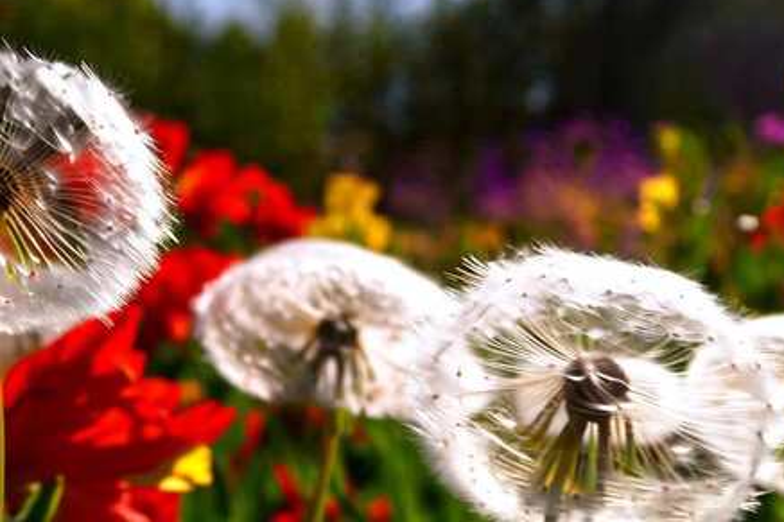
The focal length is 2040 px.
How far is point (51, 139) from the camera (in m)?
0.30
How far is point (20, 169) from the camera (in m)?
0.30
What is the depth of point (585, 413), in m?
0.31
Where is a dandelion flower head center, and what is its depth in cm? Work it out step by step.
Pixel: (339, 357)
Endpoints: (325, 320), (357, 397)
Apparent size = √((357 − 325)² + (397 − 320)²) = 83 px
True size ≈ 1.5 cm
Distance from the camera = focal length × true size / apparent size = 2040 × 1.5 / 83 = 36.9 cm
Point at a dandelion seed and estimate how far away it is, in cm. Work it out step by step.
Pixel: (318, 325)
Endpoints: (200, 320), (445, 311)
Apparent size = √((445 − 200)² + (320 − 311)²) = 245 px
True size ≈ 4.5 cm
Distance from the camera = focal length × true size / apparent size = 2040 × 4.5 / 245 = 37.5 cm
